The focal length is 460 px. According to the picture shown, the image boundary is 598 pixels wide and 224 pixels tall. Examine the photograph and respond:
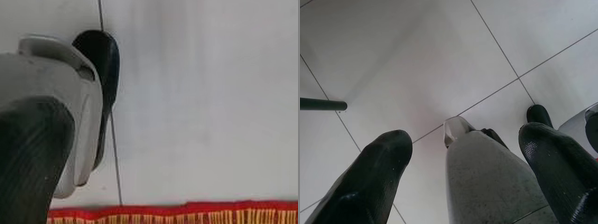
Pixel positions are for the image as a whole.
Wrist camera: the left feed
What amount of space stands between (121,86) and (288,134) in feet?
0.809

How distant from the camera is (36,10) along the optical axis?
1.957 ft

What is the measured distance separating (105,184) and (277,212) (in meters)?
0.252

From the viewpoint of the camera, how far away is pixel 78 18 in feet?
1.973

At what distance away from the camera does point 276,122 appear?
642 mm

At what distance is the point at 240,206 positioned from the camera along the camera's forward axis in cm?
67.1

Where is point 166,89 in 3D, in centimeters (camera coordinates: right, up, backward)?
(2.3, 3.4, -62.9)

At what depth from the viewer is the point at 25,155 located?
80 mm

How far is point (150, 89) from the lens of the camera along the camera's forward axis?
2.064 ft

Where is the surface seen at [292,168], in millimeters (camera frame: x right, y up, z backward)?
(206, -79, -658)

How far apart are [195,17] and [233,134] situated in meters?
0.175

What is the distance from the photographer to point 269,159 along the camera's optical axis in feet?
2.148

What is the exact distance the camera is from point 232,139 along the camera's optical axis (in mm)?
647

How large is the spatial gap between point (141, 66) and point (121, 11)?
0.080 meters

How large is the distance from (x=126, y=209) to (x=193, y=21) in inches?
11.10

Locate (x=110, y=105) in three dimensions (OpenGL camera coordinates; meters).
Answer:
(-0.053, 0.011, -0.618)

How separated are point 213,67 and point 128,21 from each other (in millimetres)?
133

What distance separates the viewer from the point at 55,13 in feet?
1.964
